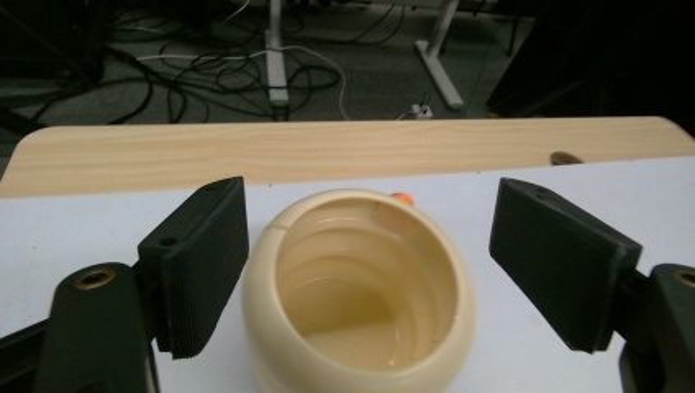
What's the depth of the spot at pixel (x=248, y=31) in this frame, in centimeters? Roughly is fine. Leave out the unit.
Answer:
167
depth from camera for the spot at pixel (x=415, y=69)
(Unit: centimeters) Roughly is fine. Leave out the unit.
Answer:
169
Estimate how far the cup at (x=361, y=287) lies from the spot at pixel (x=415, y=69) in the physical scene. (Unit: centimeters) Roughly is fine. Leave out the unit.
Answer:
162
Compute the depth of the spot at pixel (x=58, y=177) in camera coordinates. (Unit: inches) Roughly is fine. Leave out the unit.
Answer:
11
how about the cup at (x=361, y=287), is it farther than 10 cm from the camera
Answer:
Yes.
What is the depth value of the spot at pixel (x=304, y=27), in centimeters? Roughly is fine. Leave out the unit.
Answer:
174
